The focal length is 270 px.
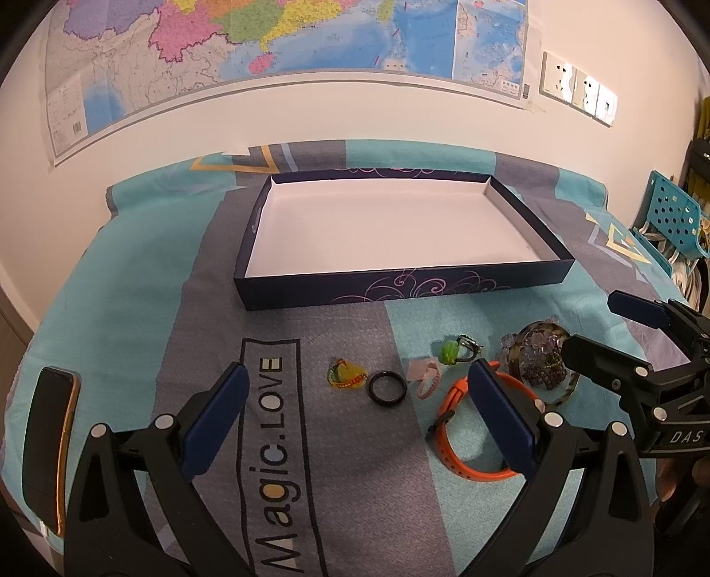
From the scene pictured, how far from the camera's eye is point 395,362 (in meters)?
0.166

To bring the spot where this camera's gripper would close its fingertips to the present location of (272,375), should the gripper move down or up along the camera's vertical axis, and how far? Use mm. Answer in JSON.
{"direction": "down", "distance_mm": 20}

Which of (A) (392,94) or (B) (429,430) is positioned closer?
(B) (429,430)

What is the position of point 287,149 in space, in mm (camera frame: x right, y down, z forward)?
(-101, -197, 349)

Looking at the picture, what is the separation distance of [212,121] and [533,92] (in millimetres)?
529

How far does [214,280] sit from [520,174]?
0.497 m

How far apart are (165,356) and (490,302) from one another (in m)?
0.253

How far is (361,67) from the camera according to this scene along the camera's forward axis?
0.951 ft

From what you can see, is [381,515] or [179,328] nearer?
[381,515]

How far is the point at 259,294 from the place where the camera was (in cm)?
18.0

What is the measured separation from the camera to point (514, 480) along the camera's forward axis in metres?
0.106

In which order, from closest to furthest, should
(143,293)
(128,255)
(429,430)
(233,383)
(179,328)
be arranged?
(233,383), (429,430), (179,328), (143,293), (128,255)

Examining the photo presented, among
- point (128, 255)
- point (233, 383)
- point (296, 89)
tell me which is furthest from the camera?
point (296, 89)

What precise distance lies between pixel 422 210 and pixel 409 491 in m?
0.272

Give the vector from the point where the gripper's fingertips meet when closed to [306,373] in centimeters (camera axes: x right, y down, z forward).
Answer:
(-3.1, 1.8, 2.8)

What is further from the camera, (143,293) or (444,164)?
(444,164)

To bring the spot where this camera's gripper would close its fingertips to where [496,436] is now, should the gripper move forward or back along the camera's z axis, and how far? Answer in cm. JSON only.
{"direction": "back", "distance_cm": 5.5}

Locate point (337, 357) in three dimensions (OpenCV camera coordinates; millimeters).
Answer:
(-12, 45, 168)

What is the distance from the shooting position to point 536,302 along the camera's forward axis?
0.665ft

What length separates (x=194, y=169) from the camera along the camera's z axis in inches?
13.18

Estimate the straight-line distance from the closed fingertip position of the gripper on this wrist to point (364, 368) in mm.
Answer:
36

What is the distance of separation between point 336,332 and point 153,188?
0.402 metres

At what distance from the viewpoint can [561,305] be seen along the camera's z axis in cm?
20.0

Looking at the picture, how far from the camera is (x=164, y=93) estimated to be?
0.833 feet

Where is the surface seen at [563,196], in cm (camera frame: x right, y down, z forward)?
(42.8, -18.8, 42.6)

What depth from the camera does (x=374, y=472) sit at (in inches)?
4.63

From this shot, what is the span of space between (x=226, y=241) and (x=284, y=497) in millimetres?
230
